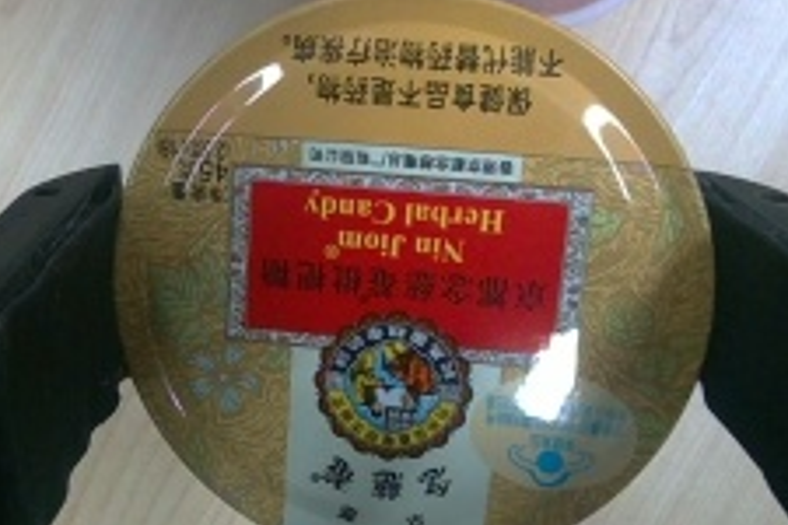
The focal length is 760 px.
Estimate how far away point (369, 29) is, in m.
0.08
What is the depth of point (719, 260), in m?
0.09
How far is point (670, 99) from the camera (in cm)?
26.5
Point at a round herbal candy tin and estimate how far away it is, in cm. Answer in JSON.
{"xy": [415, 243], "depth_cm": 8.5}
